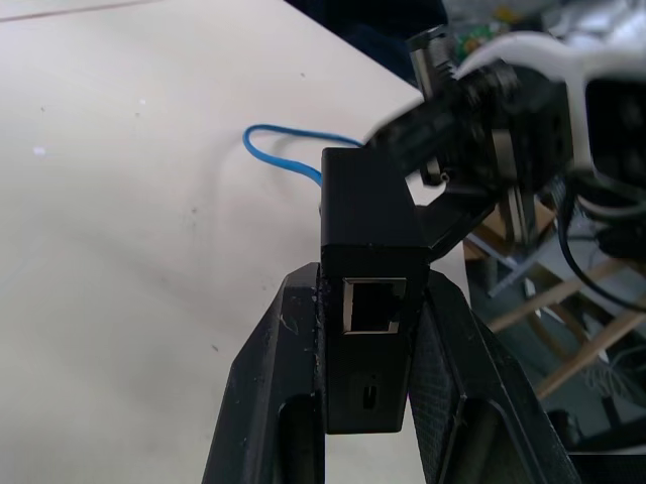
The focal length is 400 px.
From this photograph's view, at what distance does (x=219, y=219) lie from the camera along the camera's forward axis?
230 millimetres

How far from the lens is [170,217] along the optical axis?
0.214m

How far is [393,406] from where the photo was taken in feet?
0.293

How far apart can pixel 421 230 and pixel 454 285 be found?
0.047ft

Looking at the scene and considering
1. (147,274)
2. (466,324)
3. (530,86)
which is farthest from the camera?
(147,274)

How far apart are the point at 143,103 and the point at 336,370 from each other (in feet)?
0.844

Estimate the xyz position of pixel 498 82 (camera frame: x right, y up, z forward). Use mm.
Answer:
(57, 53, 129)

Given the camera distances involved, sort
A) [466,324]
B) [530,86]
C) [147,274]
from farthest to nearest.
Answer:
[147,274]
[530,86]
[466,324]

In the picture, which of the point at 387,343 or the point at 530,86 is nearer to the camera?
the point at 387,343

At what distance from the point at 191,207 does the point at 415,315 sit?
0.179m

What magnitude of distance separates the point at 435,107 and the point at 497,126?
0.021 meters

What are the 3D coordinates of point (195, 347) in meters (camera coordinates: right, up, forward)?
(-0.055, -0.044, 0.170)

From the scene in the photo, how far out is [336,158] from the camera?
98 millimetres

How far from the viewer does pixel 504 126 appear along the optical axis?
0.424 ft

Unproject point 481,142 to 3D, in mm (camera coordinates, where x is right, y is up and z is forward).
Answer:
(55, 35, 138)

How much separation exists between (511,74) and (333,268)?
102 millimetres

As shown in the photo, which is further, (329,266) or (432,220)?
(432,220)

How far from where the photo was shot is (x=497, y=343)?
2.66 inches

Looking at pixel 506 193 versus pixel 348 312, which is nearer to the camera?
pixel 348 312

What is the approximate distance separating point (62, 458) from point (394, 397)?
108 mm

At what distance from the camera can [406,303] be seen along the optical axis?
0.077 metres

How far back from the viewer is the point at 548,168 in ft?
0.442

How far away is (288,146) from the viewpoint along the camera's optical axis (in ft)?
1.049
